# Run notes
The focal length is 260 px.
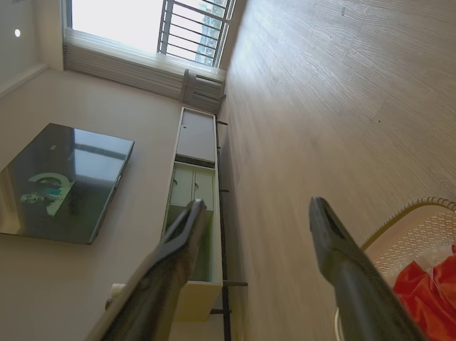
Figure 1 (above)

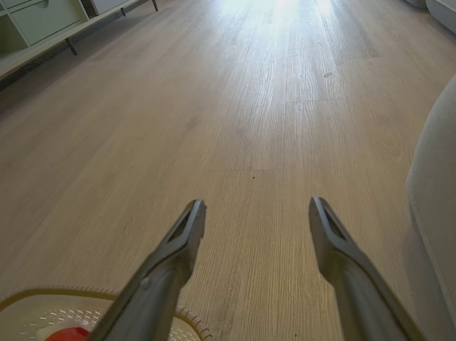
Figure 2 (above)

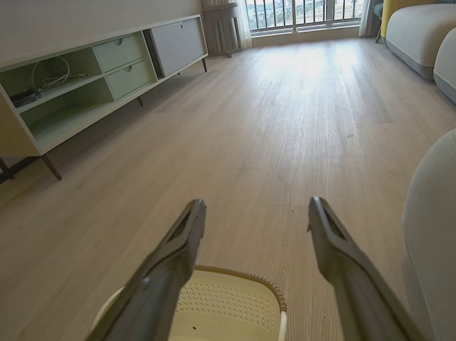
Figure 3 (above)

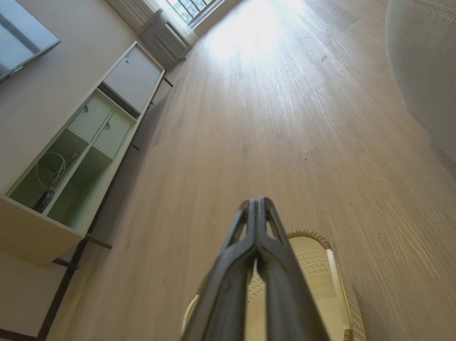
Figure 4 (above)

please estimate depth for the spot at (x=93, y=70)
243 cm

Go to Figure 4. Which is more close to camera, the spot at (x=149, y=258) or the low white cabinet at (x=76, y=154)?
the spot at (x=149, y=258)

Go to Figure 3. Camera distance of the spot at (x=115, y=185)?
116 cm

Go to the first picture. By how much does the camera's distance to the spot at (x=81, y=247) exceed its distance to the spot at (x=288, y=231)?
64 cm

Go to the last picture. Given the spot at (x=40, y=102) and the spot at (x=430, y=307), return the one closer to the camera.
the spot at (x=430, y=307)

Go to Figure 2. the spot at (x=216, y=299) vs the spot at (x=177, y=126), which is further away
the spot at (x=177, y=126)

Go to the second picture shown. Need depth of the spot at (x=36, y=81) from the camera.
147 cm

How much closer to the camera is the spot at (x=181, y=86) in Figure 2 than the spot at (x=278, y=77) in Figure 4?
19 cm

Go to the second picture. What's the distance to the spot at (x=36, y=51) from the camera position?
123 cm

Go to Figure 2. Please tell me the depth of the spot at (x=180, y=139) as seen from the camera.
78 cm

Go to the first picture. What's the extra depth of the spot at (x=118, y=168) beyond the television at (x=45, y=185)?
32 cm

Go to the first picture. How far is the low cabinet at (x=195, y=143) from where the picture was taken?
229 cm

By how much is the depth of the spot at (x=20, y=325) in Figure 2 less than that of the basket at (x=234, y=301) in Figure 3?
16 cm

